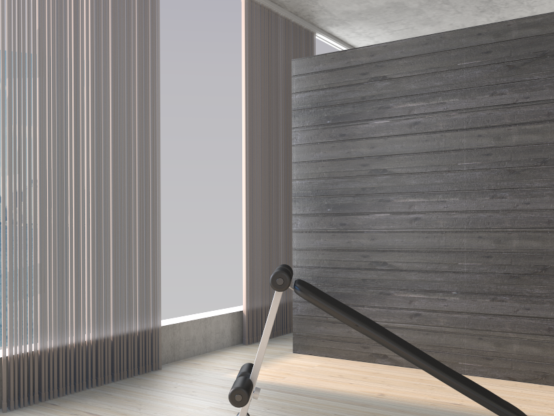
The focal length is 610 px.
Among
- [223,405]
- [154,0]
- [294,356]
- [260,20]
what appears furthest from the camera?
[260,20]

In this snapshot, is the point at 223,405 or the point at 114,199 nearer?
the point at 223,405

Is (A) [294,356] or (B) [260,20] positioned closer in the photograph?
(A) [294,356]

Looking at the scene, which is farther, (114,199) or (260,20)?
(260,20)

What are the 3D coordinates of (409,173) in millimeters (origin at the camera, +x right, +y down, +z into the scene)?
(864, -226, 3935)

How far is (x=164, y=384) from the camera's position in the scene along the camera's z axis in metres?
3.53

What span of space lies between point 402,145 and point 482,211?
679mm

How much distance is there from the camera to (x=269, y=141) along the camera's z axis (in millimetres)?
5017

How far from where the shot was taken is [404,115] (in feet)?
13.0

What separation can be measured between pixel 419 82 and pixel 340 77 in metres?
0.58

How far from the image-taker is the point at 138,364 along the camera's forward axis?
378 centimetres

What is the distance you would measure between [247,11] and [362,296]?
2403 mm

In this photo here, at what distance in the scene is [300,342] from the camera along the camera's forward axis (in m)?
4.35

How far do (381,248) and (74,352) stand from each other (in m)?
2.02

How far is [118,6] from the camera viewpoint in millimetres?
3721

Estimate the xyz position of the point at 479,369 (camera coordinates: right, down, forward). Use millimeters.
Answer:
(1240, 988, 3647)

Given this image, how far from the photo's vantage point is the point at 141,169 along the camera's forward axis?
12.6 ft

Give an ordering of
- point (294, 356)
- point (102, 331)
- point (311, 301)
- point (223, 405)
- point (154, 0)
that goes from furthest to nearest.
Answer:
point (294, 356) → point (154, 0) → point (102, 331) → point (223, 405) → point (311, 301)

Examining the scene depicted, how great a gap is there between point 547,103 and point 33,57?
285 centimetres

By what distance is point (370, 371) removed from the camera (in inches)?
149

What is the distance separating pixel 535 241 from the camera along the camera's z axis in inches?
138

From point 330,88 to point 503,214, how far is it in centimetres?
148

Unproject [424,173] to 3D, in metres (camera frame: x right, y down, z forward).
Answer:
(0.95, -0.22, 3.88)
